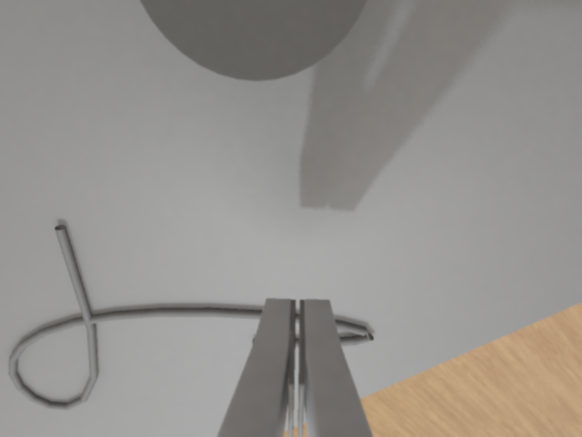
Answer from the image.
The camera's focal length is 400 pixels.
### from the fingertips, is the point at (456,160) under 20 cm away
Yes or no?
Yes.

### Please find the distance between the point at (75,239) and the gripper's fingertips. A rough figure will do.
10 cm.

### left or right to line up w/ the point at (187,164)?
Left.

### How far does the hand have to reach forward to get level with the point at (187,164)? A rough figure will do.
4 cm.

